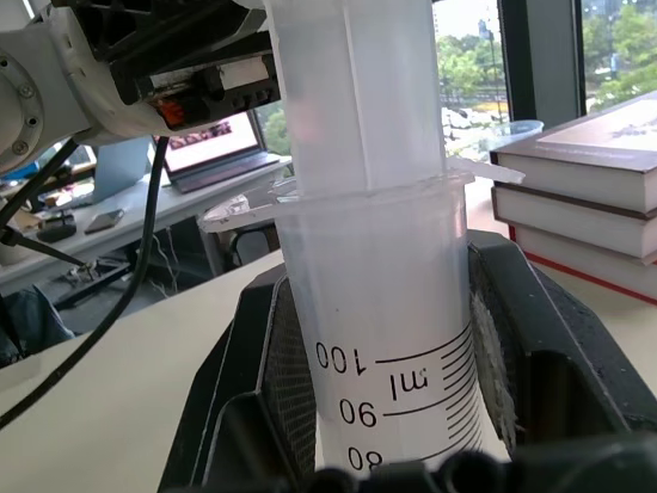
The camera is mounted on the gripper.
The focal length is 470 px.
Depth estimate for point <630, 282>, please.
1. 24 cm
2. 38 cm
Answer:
2. 38 cm
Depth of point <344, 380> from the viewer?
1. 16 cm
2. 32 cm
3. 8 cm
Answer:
3. 8 cm
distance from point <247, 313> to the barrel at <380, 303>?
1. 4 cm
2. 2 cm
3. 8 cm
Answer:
2. 2 cm
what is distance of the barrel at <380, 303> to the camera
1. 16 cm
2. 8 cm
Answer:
2. 8 cm
